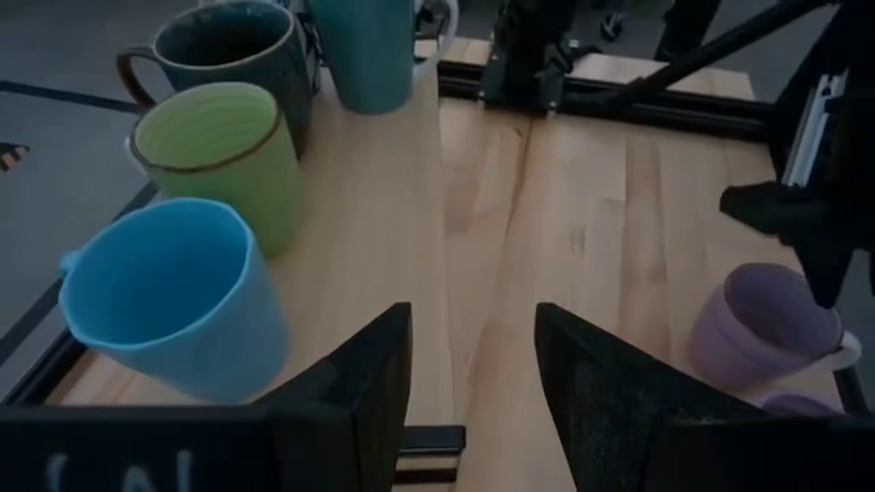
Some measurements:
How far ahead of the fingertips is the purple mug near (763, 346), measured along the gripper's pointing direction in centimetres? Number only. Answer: 19.9
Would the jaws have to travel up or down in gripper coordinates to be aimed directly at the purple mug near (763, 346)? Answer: down
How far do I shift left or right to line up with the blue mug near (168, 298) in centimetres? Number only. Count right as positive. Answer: -17.1
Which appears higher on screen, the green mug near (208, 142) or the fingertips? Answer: the green mug near (208, 142)
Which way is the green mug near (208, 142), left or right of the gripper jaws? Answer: left
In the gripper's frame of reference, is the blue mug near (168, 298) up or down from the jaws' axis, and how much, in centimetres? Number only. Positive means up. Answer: -6.0
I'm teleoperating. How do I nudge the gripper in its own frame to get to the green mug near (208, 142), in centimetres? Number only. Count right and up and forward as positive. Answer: [-15.9, 2.4, 19.0]
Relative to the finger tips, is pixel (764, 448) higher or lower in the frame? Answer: lower
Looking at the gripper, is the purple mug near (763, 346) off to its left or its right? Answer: right
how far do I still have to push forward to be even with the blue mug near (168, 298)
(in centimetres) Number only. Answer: 13.8
